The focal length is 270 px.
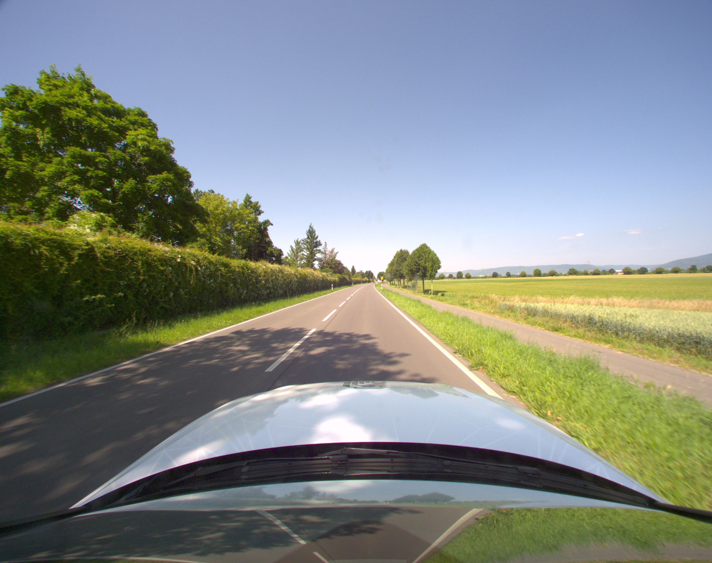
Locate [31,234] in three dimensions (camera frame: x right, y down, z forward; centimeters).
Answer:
(-773, -105, 624)

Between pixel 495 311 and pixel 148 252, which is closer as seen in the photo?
pixel 148 252

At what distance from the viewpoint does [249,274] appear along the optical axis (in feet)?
56.2

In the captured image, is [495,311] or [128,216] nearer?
[128,216]

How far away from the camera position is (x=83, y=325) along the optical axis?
7.30 m

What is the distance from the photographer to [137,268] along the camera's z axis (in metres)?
8.92

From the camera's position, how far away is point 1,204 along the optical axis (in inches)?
525

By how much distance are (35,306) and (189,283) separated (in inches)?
205

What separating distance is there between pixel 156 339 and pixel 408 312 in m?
9.26

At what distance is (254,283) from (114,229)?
8481 mm

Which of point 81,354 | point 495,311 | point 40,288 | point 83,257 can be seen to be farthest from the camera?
point 495,311

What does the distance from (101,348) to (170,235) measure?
1077 centimetres

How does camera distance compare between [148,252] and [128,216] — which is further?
[128,216]

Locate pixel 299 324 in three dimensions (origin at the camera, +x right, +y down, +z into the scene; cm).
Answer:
(-225, 161, 980)

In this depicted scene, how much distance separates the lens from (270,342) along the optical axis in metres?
6.86

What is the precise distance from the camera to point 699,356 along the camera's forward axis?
679 cm

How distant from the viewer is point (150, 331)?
8.23 meters

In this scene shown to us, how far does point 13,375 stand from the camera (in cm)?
453

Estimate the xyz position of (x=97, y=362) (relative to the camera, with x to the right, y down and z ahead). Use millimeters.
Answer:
(-5202, 1602, 5263)

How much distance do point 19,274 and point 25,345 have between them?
5.20 ft

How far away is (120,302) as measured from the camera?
8430mm

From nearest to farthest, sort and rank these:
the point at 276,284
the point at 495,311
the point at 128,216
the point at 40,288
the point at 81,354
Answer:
the point at 81,354
the point at 40,288
the point at 128,216
the point at 495,311
the point at 276,284

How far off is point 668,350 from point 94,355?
1388 cm
